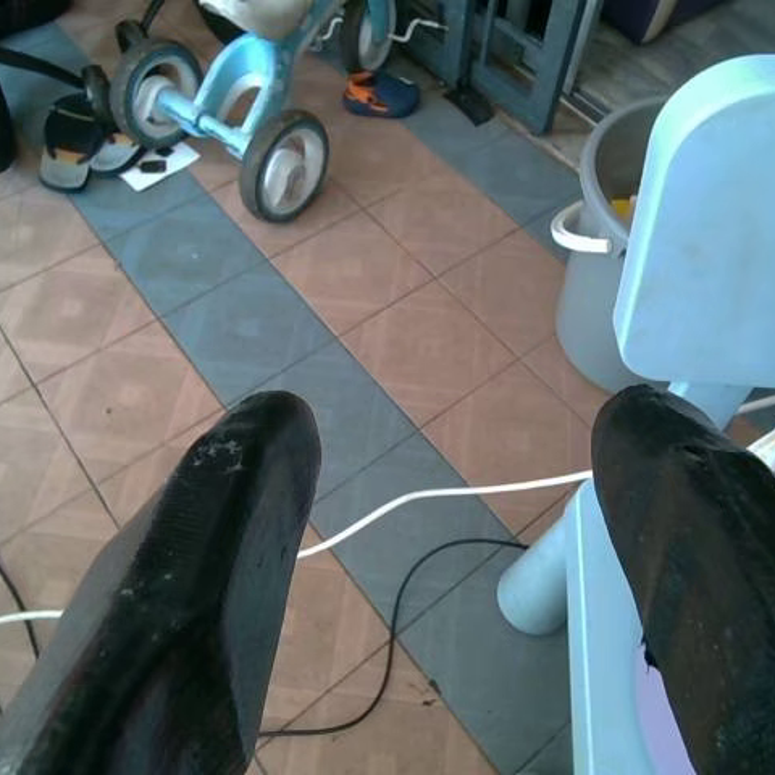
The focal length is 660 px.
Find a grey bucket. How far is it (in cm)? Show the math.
Location: (615, 146)
Edge pixels: (591, 380), (611, 114)
Apparent size = √((611 − 591)² + (380 − 114)²) = 267 px
Real size ≈ 36.2 cm
Distance = focal length × real size ÷ apparent size = 660 × 36.2 ÷ 267 = 89.5 cm
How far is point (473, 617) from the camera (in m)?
0.815
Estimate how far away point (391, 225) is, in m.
1.116
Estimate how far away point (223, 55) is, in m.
1.058
